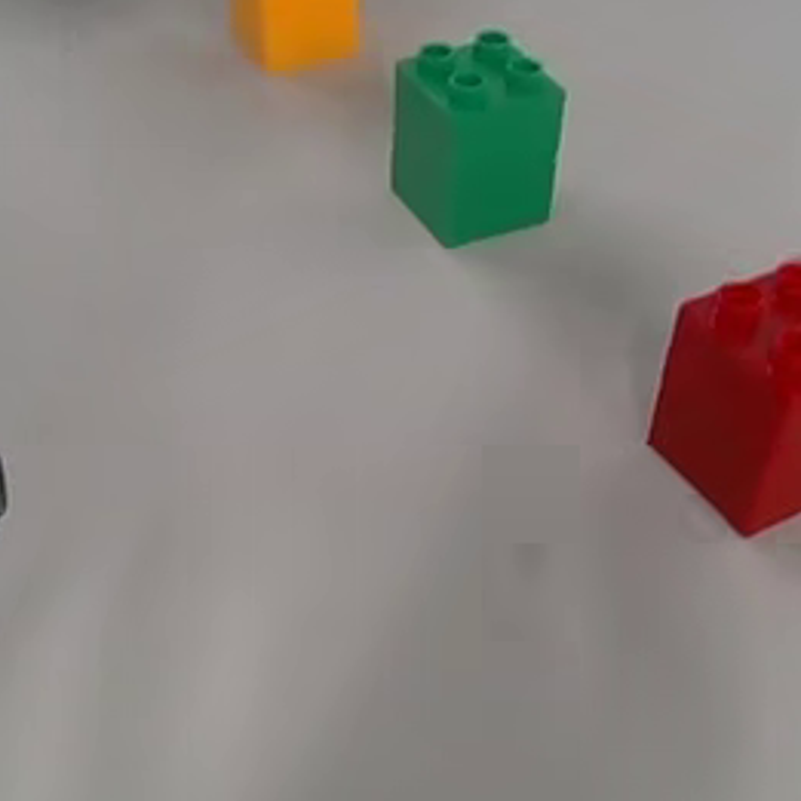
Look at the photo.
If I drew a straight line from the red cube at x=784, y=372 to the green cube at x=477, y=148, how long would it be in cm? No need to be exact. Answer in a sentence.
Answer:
distance from the red cube at x=784, y=372 to the green cube at x=477, y=148 is roughly 10 centimeters
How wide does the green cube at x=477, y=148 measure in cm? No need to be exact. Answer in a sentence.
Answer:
The breadth of the green cube at x=477, y=148 is about 4 centimeters.
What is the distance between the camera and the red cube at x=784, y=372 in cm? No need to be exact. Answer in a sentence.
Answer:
From where the picture was taken, the red cube at x=784, y=372 is about 22 centimeters away.
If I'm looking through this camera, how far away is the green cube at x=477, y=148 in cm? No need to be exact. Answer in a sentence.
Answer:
The depth of the green cube at x=477, y=148 is 29 centimeters.
